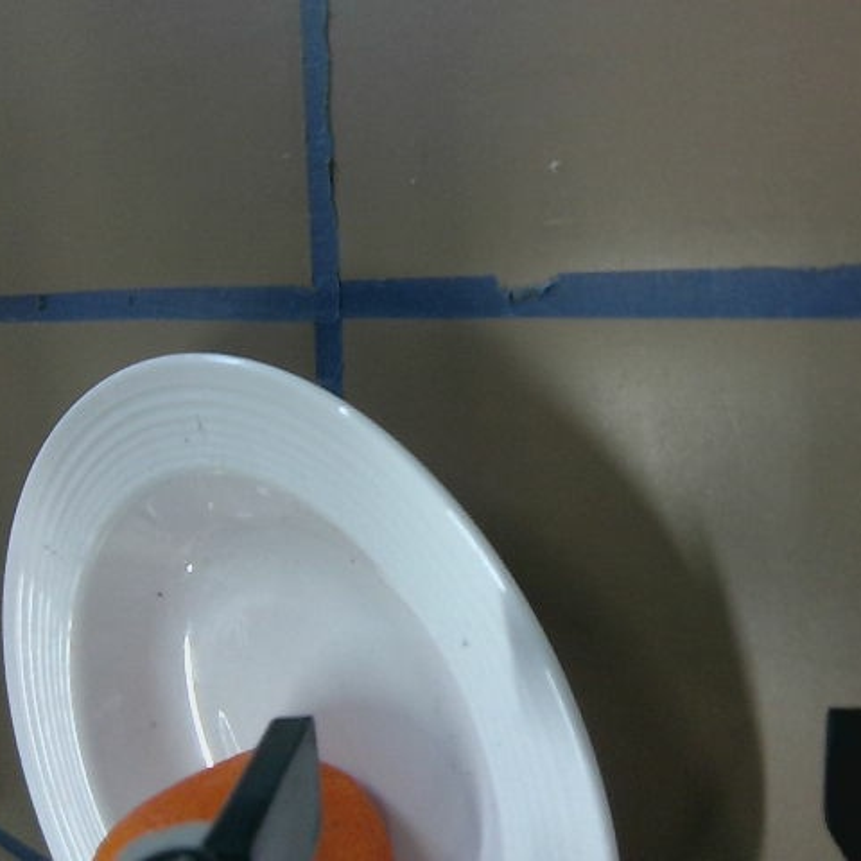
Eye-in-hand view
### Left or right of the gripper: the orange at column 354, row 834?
left

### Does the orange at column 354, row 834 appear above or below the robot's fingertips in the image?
below

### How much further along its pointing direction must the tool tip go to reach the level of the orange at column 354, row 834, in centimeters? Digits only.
4.8

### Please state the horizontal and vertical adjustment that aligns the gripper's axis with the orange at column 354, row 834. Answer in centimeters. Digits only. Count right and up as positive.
(-5.0, -5.1)

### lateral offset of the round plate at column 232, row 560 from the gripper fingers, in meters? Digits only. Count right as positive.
-0.091

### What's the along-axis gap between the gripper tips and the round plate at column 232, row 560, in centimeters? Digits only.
8.3

